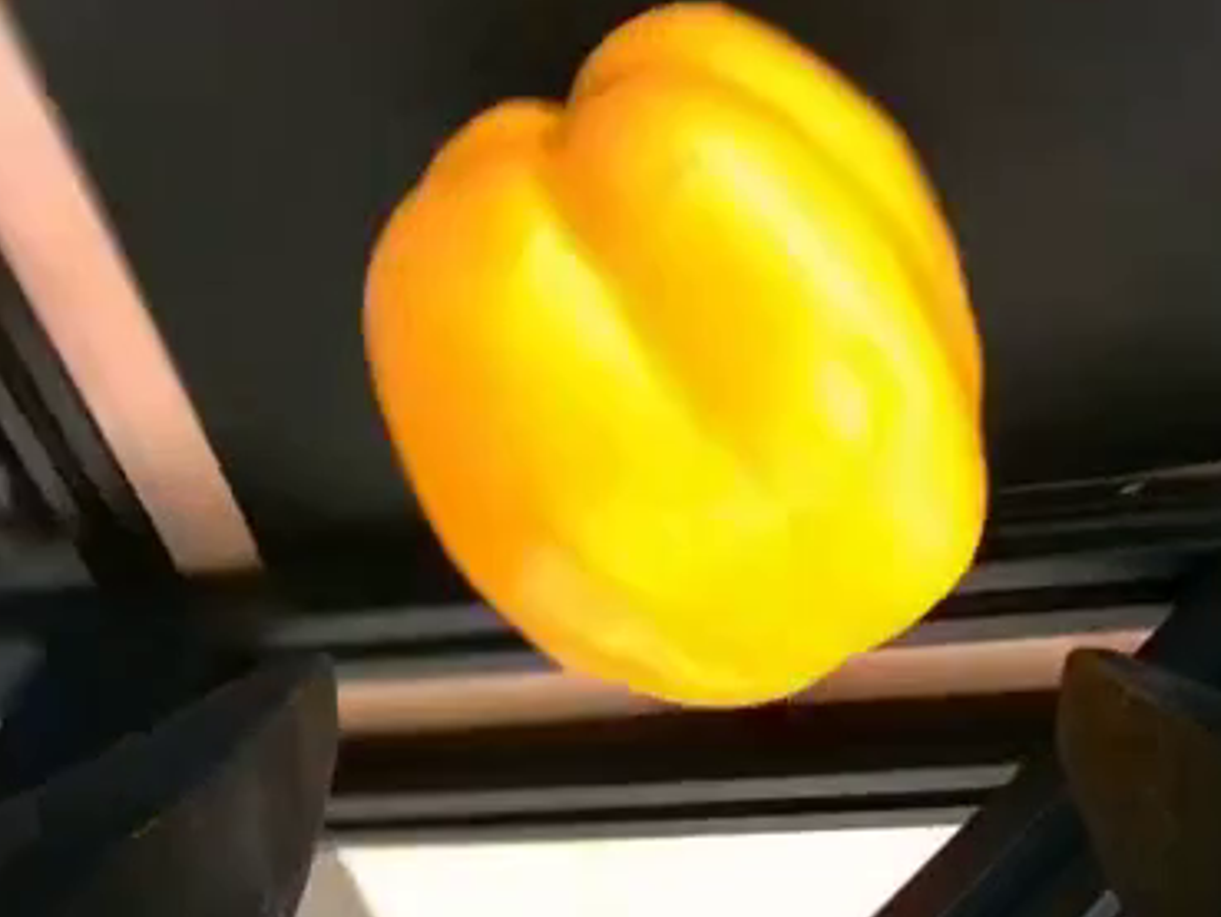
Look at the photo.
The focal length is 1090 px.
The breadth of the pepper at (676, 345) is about 8.1cm.
